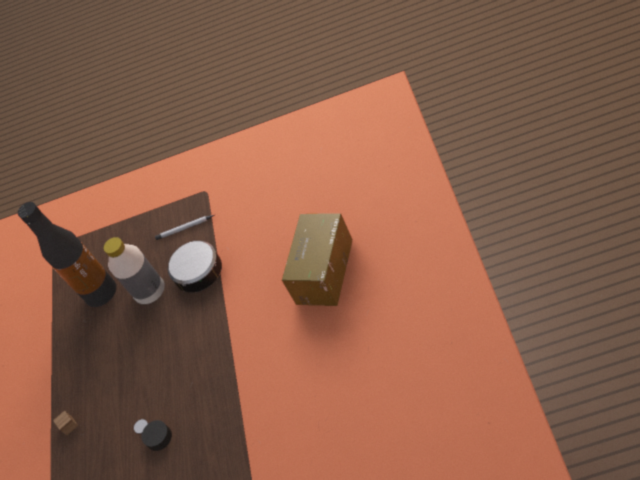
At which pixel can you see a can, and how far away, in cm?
(195, 266), 139.6 cm

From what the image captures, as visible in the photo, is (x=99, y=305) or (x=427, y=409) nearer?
(x=427, y=409)

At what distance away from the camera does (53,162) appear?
2925 millimetres

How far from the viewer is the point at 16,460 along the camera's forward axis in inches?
51.89

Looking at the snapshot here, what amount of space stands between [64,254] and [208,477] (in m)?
0.417

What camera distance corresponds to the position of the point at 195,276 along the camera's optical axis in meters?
1.383

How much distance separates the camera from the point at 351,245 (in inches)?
54.05

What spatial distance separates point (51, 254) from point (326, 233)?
1.409 feet

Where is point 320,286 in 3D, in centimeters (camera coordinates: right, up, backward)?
(0.1, -6.9, -127.4)

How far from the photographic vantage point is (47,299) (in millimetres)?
1500

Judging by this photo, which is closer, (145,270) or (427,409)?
(427,409)

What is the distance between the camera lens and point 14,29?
3.504 meters

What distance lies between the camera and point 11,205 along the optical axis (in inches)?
112.46

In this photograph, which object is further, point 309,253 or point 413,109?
point 413,109

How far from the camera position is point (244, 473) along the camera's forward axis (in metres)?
1.192

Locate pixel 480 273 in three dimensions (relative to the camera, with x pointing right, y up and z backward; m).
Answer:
(0.236, -0.049, -1.273)

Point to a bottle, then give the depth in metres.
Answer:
(69,258), 1.355 metres

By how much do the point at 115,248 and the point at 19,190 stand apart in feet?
5.601

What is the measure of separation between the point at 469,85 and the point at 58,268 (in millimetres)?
1558
